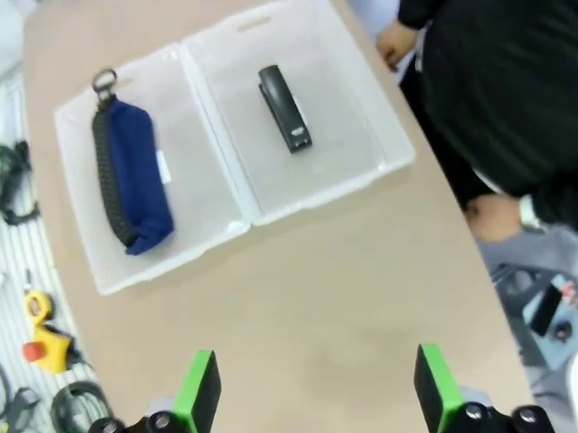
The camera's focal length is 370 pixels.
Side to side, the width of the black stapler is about 3.5 centimeters.
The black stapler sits 44.5 centimeters from the camera.
